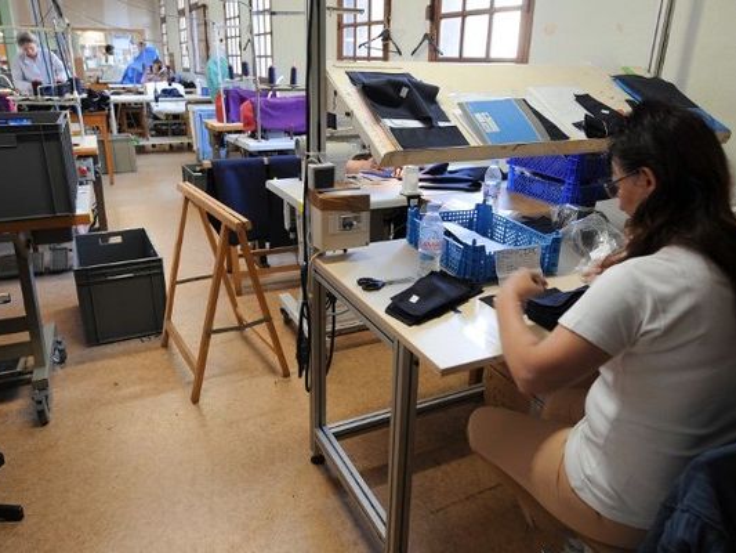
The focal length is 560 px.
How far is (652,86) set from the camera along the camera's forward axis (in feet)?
7.43

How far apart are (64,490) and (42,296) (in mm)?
1829

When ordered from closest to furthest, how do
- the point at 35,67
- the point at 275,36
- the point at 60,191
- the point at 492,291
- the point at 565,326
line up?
the point at 565,326 < the point at 492,291 < the point at 60,191 < the point at 35,67 < the point at 275,36

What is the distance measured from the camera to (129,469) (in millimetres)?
1988

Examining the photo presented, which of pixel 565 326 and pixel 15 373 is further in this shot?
pixel 15 373

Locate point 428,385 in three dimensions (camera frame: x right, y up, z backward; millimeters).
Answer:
(277, -496, -2571)

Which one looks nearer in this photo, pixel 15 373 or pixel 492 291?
pixel 492 291

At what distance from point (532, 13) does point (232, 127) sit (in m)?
3.05

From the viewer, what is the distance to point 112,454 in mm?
2060

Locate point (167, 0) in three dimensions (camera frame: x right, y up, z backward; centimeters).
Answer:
(-435, 598, -1205)

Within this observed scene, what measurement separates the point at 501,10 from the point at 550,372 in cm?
303

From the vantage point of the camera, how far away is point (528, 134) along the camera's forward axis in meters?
1.89

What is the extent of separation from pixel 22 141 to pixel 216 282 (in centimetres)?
84

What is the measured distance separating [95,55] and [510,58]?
11580 mm

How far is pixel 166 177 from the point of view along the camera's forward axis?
6.47m

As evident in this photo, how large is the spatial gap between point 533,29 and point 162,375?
2.60 meters

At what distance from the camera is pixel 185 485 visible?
192 centimetres

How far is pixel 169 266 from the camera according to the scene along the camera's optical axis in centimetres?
382

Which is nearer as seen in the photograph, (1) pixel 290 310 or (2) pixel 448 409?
(2) pixel 448 409

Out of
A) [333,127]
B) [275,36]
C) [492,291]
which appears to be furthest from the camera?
[275,36]

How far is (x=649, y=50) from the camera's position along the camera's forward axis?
240 cm

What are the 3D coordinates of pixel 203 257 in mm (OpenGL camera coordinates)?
(-1185, 134, -4006)

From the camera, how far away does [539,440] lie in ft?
4.36
